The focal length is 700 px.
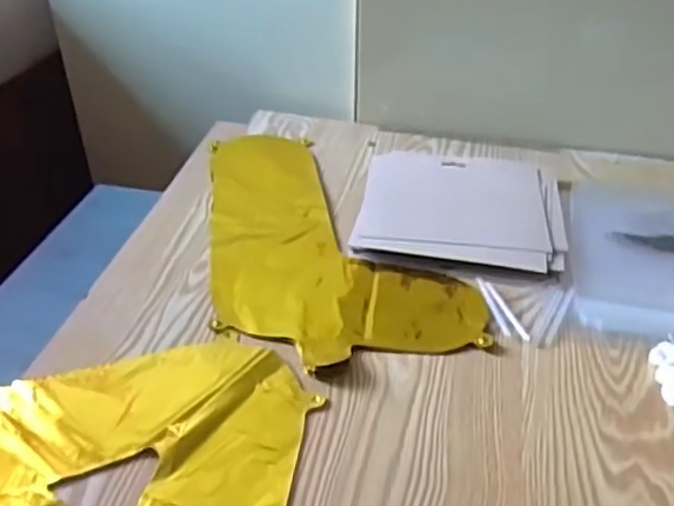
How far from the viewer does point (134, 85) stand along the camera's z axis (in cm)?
121.7

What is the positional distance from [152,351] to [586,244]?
1.438 feet

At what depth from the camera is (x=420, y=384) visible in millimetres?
574

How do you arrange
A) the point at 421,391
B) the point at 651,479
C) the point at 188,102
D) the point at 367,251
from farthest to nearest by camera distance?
the point at 188,102
the point at 367,251
the point at 421,391
the point at 651,479

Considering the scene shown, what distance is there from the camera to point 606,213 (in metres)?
0.765

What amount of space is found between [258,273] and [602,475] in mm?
353

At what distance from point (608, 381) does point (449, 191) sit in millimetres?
284

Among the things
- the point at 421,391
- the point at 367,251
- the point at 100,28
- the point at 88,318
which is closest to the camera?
the point at 421,391

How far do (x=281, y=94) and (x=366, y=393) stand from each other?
914mm

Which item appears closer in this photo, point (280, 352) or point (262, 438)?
point (262, 438)

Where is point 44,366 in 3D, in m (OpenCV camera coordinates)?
(-0.247, 0.096, 0.590)

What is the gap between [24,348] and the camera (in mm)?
714

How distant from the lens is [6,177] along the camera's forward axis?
1.305 m

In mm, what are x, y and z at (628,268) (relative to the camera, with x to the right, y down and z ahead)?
(288, 16, 692)

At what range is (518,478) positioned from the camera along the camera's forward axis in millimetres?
500

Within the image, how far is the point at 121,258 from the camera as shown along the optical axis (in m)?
0.710

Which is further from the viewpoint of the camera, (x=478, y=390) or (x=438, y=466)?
(x=478, y=390)

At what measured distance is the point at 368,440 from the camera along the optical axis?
1.727 feet

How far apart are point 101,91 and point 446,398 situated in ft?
2.879

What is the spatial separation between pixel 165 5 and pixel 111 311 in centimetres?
73.1

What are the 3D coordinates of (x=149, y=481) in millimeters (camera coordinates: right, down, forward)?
(-131, 161, 492)

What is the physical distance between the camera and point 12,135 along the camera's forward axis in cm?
130.4

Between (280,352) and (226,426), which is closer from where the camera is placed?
(226,426)
